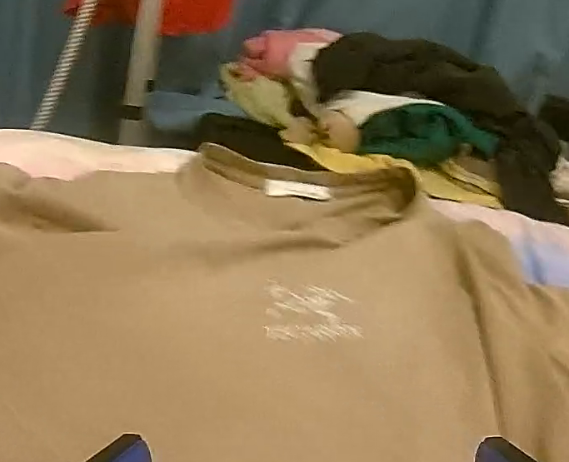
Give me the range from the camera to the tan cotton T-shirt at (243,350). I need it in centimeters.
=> 41.9
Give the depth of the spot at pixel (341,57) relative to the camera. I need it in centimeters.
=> 128.4
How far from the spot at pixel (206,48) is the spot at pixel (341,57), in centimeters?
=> 43.7
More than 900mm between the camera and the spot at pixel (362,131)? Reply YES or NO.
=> YES.
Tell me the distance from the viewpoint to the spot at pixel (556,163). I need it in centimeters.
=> 132.5
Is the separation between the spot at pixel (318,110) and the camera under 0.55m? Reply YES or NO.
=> NO.
